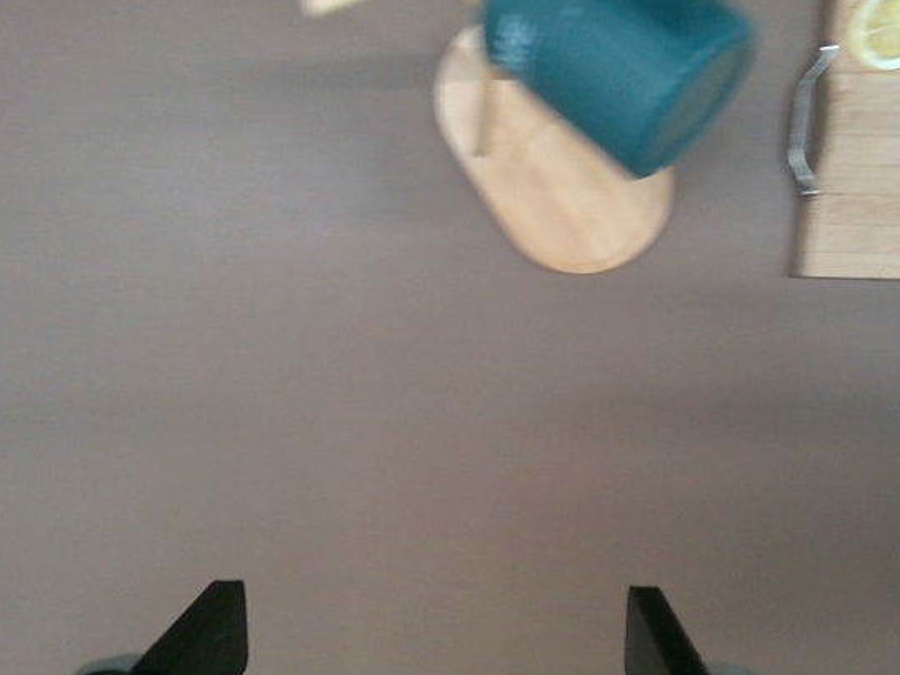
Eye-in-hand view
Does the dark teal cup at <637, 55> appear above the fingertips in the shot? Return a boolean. True
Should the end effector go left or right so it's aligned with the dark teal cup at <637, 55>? Right
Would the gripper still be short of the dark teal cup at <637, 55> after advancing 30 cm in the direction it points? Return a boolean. False
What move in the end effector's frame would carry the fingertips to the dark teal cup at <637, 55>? Right: 7.8 cm, up: 19.0 cm, forward: 12.7 cm
